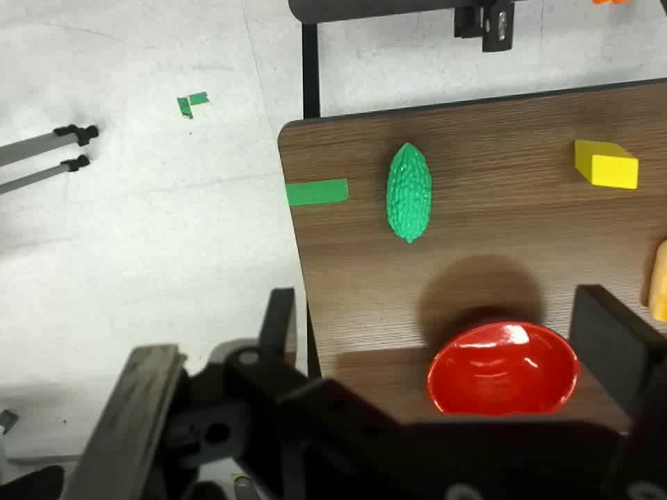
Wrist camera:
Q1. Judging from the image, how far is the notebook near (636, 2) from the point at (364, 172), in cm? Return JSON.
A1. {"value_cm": null}

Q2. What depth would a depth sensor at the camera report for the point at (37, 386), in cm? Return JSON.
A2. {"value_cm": 175.2}

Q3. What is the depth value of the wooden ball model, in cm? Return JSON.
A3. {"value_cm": null}

